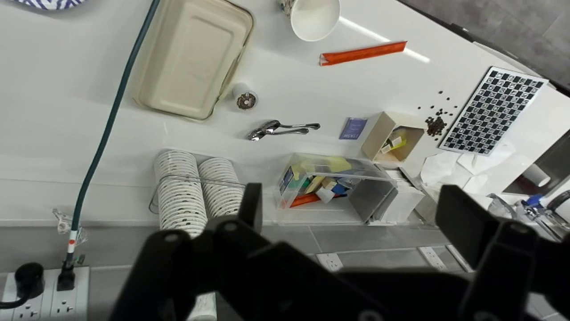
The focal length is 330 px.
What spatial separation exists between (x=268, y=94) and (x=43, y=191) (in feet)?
1.70

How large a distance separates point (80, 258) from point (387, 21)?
0.77 m

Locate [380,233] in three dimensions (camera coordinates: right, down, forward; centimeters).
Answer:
(32.0, 24.9, 112.9)

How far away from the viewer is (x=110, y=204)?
734 mm

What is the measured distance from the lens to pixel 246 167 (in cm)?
86.8

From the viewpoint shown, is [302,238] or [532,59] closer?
[302,238]

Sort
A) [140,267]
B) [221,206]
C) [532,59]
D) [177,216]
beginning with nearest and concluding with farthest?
1. [140,267]
2. [177,216]
3. [221,206]
4. [532,59]

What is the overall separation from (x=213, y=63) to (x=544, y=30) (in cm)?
254.5

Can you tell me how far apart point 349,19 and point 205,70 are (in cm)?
32.4

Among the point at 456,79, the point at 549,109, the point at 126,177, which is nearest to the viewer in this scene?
the point at 126,177

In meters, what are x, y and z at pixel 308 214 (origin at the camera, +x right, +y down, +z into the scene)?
(0.066, 0.163, 1.009)

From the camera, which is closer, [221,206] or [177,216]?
[177,216]

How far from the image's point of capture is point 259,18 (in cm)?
61.2

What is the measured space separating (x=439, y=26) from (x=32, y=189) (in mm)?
971

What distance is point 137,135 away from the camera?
2.273ft

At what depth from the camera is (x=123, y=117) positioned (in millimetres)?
653

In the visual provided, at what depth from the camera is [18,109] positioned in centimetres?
57.6

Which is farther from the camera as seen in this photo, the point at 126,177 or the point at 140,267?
the point at 126,177

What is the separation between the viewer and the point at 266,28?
2.064 feet

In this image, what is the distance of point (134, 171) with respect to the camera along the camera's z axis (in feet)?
2.48

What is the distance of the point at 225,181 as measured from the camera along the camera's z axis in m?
0.77

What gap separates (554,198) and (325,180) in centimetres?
166.2

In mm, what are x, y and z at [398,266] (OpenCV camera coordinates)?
(349, 332, 1028)
